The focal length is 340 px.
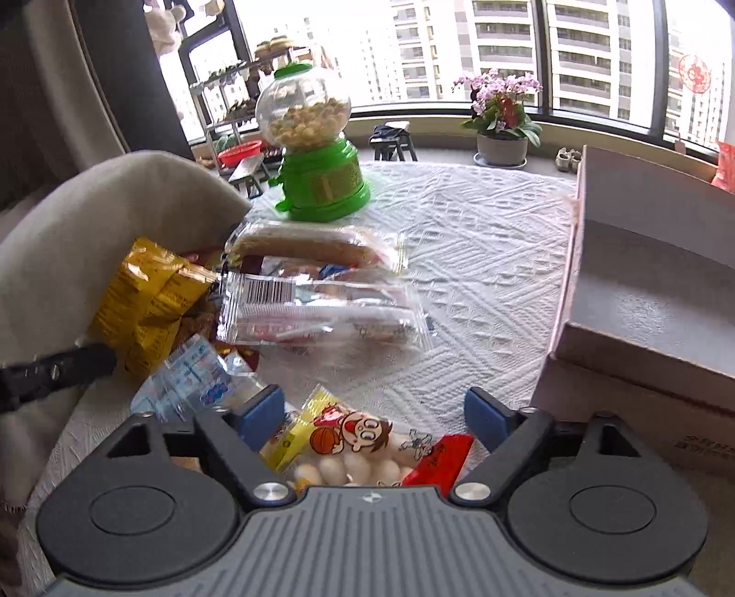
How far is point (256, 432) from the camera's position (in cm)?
10.5

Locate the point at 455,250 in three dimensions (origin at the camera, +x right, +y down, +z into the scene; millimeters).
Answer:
(63, -46, 256)

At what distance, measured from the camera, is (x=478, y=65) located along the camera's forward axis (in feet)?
5.040

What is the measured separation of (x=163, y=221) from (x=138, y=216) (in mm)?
25

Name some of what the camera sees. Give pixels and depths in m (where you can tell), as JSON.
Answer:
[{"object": "clear barcoded packet", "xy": [317, 307]}, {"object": "green gumball dispenser", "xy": [317, 152], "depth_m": 0.288}, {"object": "open pink box", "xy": [652, 294], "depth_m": 0.184}, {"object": "yellow bag", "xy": [147, 299], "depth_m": 0.207}, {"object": "cartoon-printed candy packet", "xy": [362, 443], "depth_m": 0.138}]

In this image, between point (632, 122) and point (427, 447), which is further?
point (632, 122)

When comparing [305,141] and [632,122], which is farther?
[632,122]

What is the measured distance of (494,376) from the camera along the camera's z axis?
0.174 m

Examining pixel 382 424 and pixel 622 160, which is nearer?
pixel 382 424

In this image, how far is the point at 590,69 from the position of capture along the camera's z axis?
48.46 inches

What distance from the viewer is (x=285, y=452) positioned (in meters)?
0.139

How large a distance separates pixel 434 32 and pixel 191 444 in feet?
7.217

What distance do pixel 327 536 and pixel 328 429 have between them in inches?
3.93

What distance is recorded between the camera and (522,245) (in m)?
0.247

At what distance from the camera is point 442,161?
1.662 m

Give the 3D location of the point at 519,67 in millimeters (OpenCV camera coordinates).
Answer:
(814, -1354, 1433)

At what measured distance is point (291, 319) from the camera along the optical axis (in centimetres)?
18.7

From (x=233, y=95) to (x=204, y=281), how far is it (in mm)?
2647
